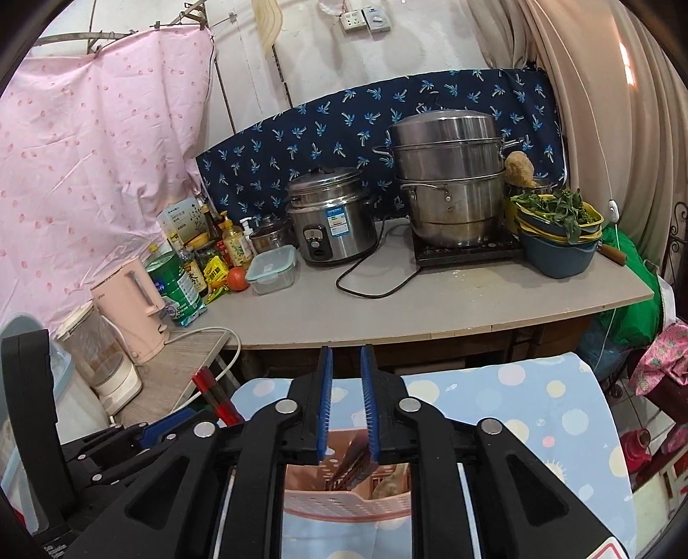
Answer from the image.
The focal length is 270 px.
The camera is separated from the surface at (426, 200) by 56.1 cm.
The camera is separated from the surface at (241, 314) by 67.9 cm.
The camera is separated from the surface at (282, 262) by 73.5 cm.
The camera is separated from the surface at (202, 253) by 84.5 cm.
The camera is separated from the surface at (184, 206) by 91.7 cm.
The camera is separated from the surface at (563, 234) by 39.2 cm.
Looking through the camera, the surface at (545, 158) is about 61.3 cm away.
